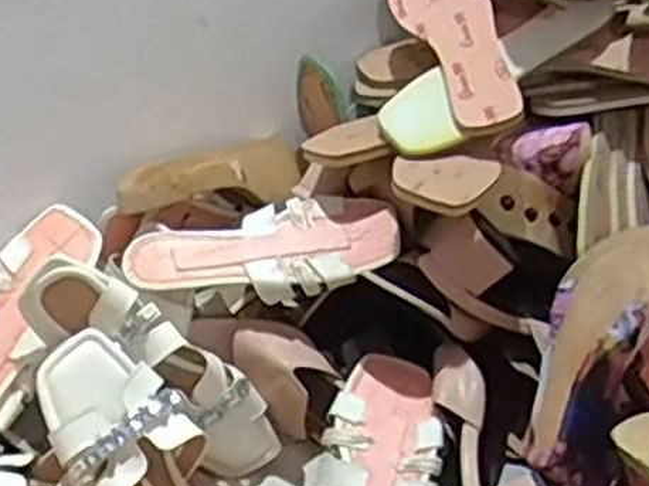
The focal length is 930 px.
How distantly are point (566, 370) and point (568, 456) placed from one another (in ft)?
0.21

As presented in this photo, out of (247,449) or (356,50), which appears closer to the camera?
(247,449)

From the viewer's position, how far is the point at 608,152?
2.791 ft

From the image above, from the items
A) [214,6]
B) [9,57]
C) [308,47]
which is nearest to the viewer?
[9,57]

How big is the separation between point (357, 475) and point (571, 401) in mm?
176

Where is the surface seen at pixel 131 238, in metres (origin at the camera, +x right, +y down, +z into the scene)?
(-0.169, -0.003, 0.810)

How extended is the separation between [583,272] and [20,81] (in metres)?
0.49

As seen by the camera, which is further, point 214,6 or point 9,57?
point 214,6

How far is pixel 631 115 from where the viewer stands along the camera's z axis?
0.88 metres

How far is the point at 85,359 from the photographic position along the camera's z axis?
2.330 ft

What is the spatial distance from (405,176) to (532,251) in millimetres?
162

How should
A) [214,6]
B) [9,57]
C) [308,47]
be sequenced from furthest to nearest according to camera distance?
[308,47] > [214,6] > [9,57]

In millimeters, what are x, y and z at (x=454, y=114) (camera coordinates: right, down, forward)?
(112, -111, 815)

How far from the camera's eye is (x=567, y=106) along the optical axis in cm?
87.9

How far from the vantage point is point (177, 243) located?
78.6cm

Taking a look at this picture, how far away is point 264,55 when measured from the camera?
35.58 inches

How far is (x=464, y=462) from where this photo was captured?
2.440ft

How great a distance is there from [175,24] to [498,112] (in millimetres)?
294

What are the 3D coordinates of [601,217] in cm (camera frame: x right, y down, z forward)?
(23.6, -2.1, 80.3)

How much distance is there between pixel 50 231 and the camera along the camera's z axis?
0.81 metres

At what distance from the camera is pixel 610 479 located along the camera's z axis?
728 millimetres

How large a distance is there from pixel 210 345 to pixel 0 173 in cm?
23.1
